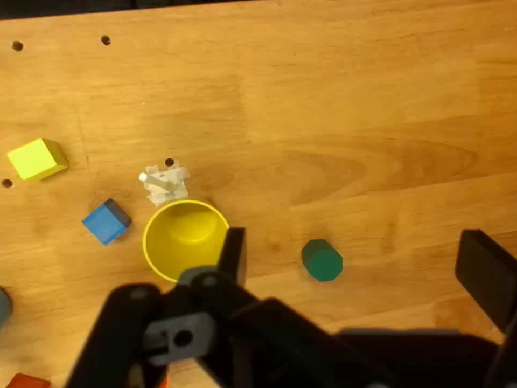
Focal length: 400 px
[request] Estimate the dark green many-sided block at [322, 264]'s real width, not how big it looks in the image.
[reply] Somewhere near 5.2 cm.
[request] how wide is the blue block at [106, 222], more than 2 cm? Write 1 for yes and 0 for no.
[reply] 1
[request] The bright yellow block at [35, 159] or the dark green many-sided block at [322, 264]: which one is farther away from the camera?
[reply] The dark green many-sided block, by depth.
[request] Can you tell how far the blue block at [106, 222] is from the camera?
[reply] It's about 39.1 cm away.
